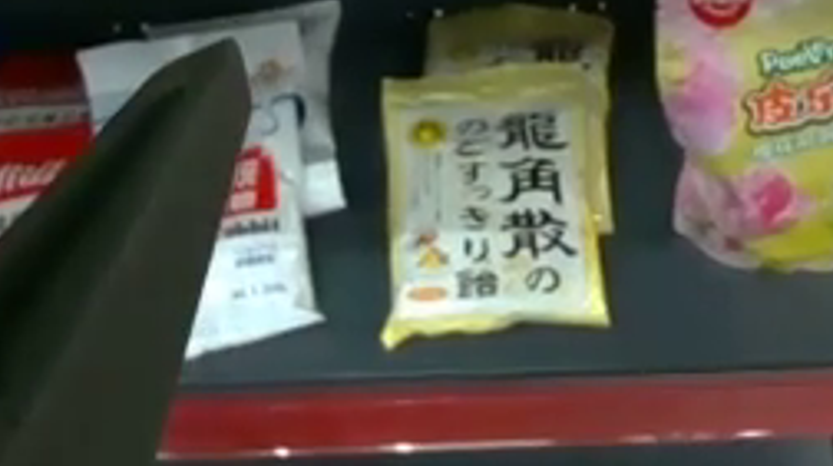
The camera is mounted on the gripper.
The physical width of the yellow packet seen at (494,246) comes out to 12 cm.
